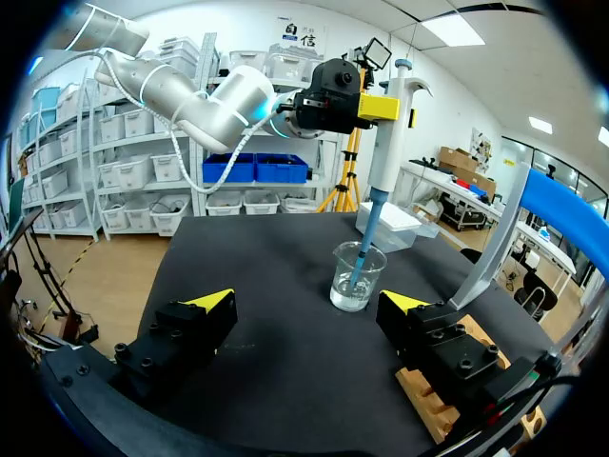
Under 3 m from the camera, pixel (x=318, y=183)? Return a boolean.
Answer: true
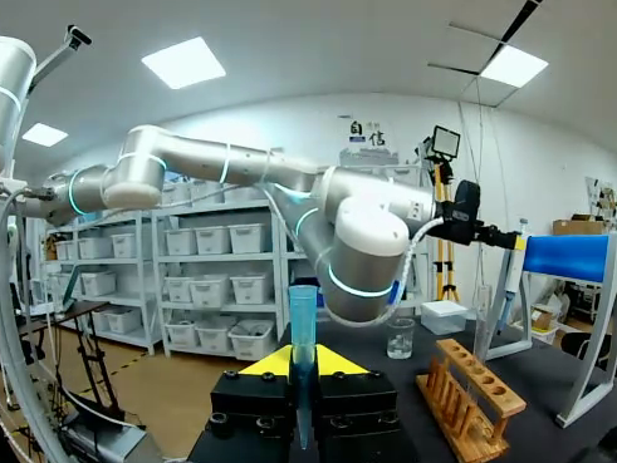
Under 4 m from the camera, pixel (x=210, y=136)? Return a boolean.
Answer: true
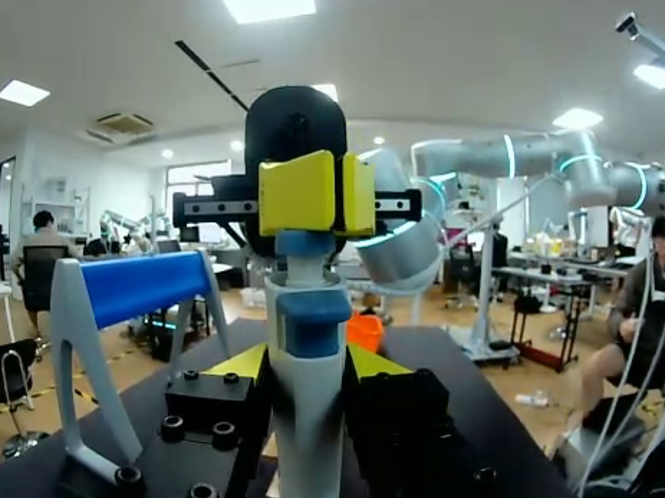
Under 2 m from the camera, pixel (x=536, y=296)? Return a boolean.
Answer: false
